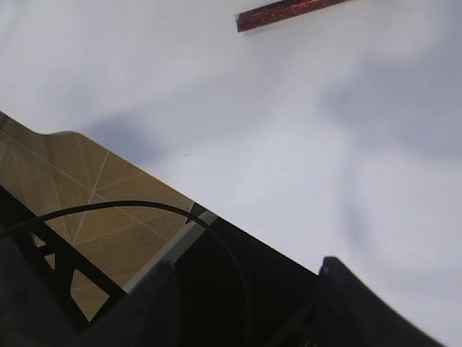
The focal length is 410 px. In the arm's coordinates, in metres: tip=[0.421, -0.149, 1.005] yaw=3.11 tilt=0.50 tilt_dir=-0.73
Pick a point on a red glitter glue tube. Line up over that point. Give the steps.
Red glitter glue tube: at (245, 22)
Where the gripper would land: (345, 186)
Gap right in the image ~ -0.084 m
Gap up in the image ~ 0.133 m
Image right, in the arm's axes = (cos(yaw), sin(yaw)) = (cos(3.11), sin(3.11)) = (-1.000, 0.032)
Image up, in the arm's axes = (-sin(yaw), cos(yaw)) = (-0.032, -1.000)
Move = gap right * image right + gap up * image up = -0.084 * (-1.000, 0.032) + 0.133 * (-0.032, -1.000) = (0.080, -0.136) m
Goal = tip + move = (0.421, -0.149) + (0.080, -0.136) = (0.501, -0.285) m
Length of the move = sqrt(0.080**2 + (-0.136)**2) = 0.158 m
Lined up to begin with (within 0.02 m)? 0.158 >= 0.02, so no
